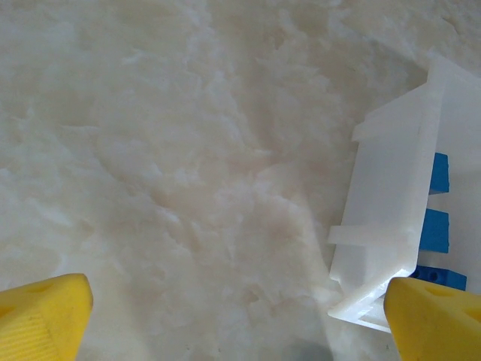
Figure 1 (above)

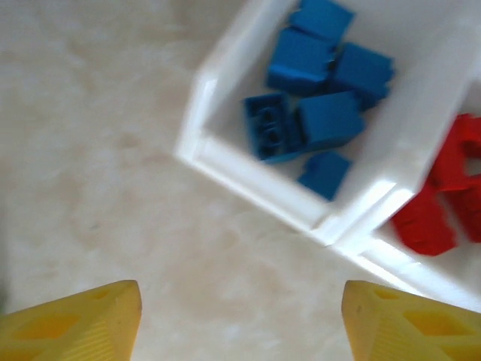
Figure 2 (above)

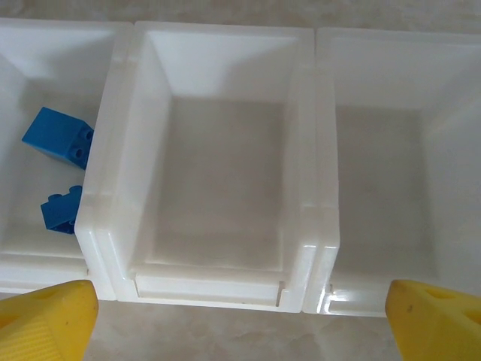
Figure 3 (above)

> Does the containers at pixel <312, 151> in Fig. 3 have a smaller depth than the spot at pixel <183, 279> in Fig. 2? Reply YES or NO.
YES
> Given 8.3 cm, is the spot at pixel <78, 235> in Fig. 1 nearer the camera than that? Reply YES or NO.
NO
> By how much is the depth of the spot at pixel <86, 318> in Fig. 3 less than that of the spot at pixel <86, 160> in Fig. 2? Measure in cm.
13.7 cm
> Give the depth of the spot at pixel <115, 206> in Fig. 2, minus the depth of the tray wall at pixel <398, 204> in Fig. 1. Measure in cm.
4.0 cm
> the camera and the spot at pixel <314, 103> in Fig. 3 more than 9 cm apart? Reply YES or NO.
YES
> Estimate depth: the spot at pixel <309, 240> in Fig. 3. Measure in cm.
about 15.5 cm
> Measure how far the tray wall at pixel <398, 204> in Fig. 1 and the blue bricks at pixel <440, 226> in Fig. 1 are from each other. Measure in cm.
about 7.8 cm
